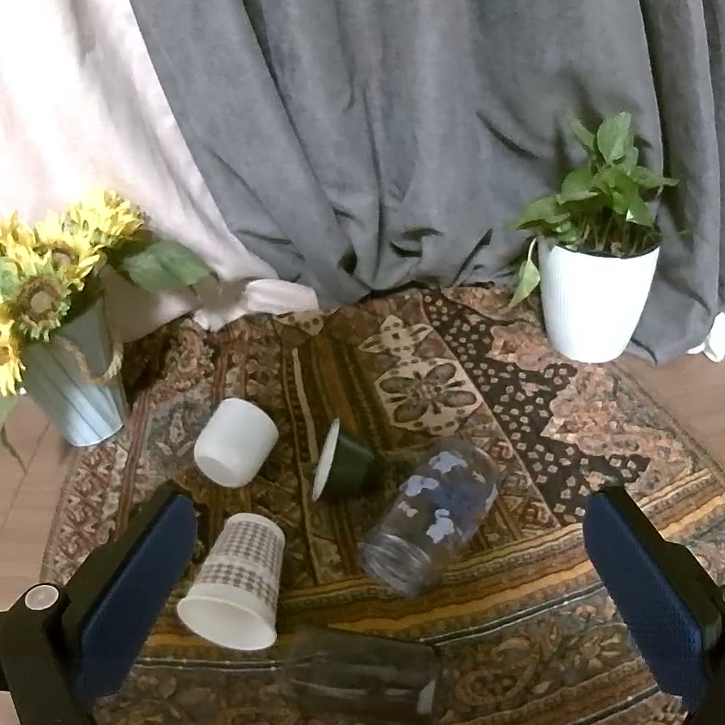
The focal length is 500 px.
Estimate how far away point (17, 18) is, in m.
0.340
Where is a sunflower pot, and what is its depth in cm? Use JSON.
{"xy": [56, 313], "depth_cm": 36.9}
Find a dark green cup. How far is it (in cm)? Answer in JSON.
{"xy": [345, 463], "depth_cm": 40.8}
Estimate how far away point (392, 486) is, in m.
0.447
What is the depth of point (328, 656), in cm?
26.2
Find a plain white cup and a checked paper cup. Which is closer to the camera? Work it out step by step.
Plain white cup: at (235, 443), depth ≈ 43.6 cm
Checked paper cup: at (237, 586), depth ≈ 30.5 cm
Depths: 30.5 < 43.6
Closer to the camera: checked paper cup
